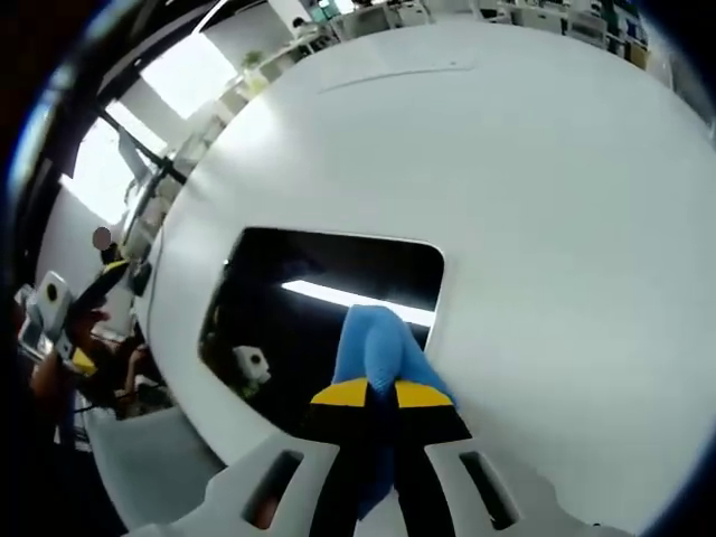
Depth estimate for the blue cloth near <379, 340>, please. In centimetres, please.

11.8

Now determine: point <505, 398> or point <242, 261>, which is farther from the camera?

point <242, 261>

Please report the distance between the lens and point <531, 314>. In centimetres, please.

11.6

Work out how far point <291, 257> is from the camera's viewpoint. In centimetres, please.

19.5

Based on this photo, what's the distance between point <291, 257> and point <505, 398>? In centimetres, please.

19.0

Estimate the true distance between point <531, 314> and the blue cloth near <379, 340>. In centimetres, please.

9.2

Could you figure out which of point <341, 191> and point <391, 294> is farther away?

point <341, 191>

